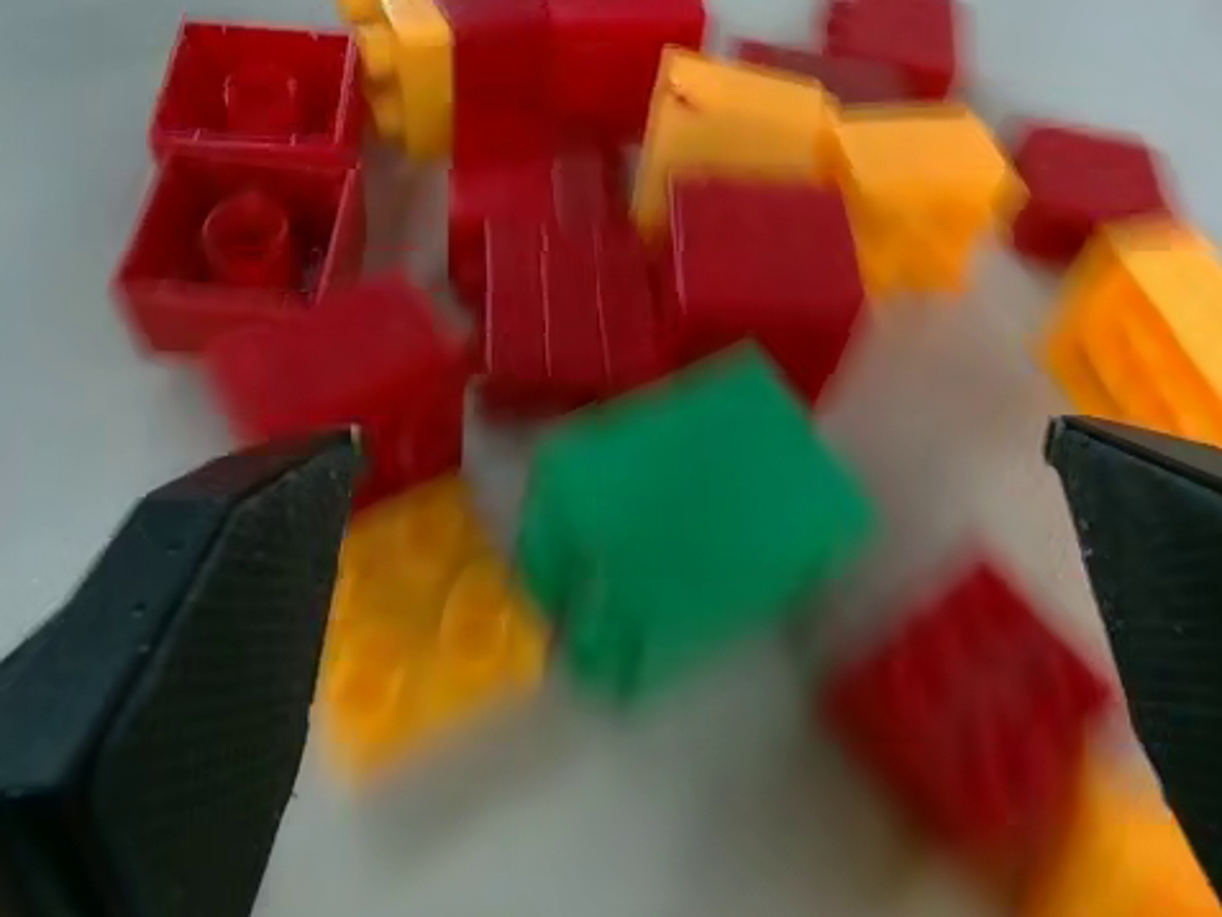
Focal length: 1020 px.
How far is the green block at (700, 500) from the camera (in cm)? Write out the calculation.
Physical span ≈ 4.6 cm
Edges: (535, 599), (813, 434)
Span in pixels = √((813 − 535)² + (599 − 434)²) = 323 px
Distance from the camera = focal length × physical span / span in pixels = 1020 × 4.6 / 323 = 14.5 cm
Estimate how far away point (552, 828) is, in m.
0.137
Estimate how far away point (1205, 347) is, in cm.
17.0
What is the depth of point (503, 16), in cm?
19.0
